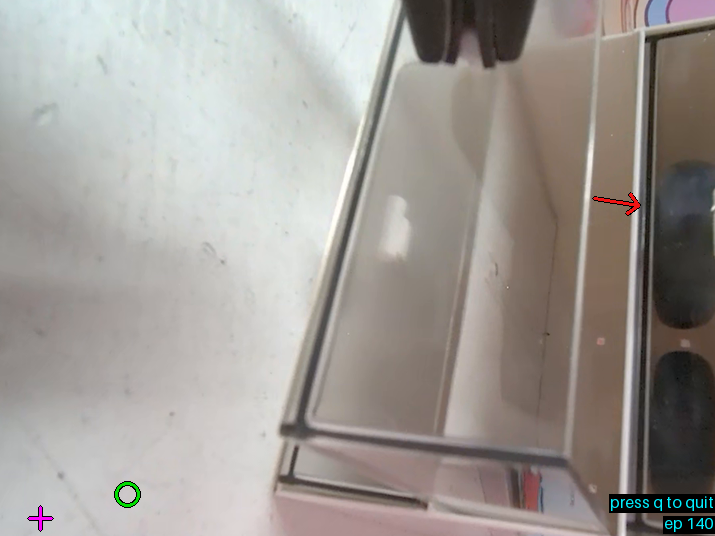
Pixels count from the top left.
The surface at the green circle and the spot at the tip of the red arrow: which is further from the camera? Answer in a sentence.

The spot at the tip of the red arrow lies farther out.

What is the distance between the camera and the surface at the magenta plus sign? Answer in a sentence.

It's about 4.1 in away.

